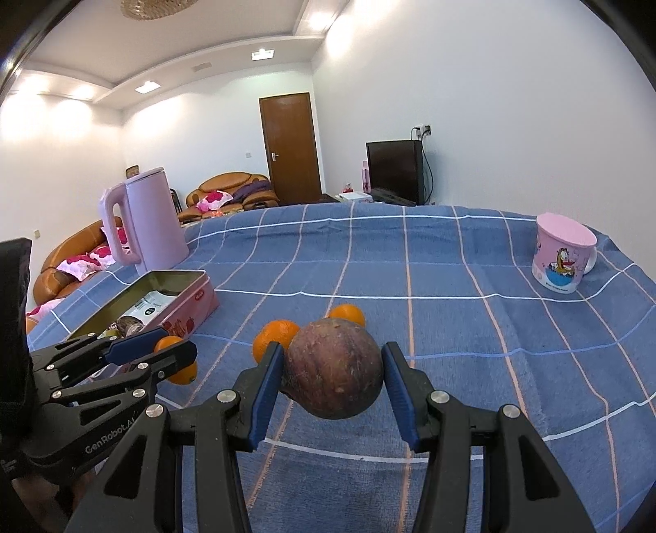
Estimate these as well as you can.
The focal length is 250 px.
Prompt: In this image, is the dark brown wrinkled fruit narrower than 2.1 cm?
Response: no

Prompt: How far from the camera would you say the dark brown wrinkled fruit is? [centimetres] Tell me briefly.
Response: 9.8 cm or so.

